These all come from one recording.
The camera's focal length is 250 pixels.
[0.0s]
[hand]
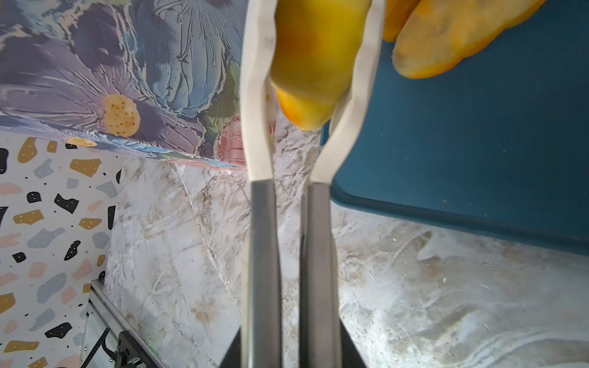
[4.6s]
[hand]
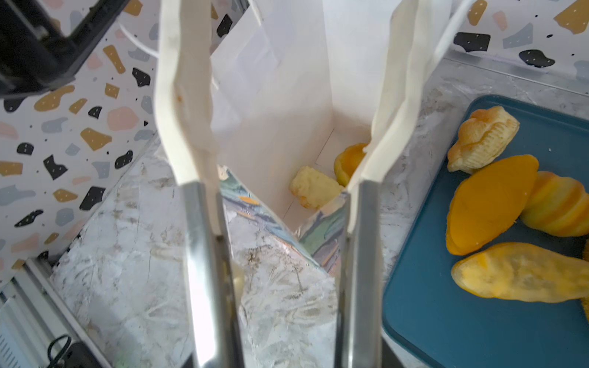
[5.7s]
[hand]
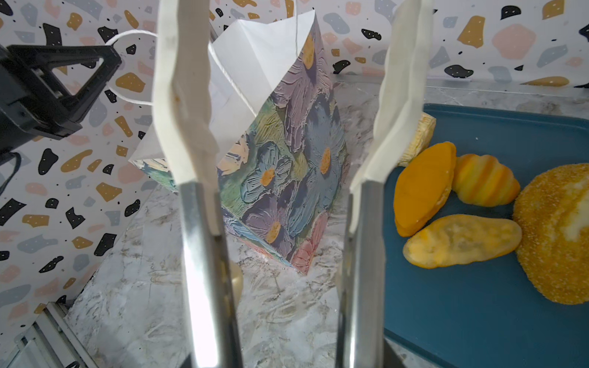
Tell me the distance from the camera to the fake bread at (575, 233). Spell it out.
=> eleven inches
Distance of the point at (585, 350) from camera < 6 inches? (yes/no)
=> no
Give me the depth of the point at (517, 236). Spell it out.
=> twelve inches
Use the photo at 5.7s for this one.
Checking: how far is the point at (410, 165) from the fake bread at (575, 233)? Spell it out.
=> seven inches
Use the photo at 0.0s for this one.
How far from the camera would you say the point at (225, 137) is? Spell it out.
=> nine inches
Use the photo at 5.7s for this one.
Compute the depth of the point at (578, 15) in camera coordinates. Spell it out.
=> fourteen inches
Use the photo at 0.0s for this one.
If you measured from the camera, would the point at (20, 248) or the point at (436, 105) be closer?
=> the point at (436, 105)
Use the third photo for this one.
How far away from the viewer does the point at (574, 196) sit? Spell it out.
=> eleven inches
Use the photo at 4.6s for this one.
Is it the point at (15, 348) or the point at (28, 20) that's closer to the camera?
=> the point at (28, 20)
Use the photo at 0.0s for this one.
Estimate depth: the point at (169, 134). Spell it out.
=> seven inches
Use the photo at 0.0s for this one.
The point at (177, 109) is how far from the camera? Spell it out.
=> seven inches
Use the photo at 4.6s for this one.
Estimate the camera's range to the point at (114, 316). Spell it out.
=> sixteen inches
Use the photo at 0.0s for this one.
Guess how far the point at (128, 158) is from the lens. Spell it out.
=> twenty-one inches
